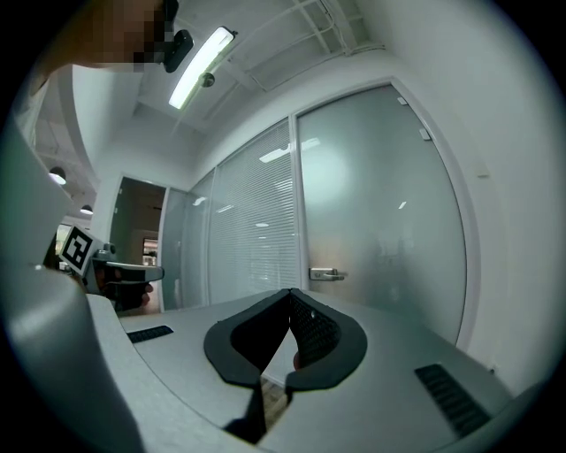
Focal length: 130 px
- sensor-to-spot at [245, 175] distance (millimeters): 1193
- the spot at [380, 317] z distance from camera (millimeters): 511
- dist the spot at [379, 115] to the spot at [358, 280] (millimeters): 1049
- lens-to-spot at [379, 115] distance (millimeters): 634
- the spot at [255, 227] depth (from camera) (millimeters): 1016
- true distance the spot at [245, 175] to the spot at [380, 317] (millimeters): 1441
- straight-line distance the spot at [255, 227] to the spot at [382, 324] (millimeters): 1018
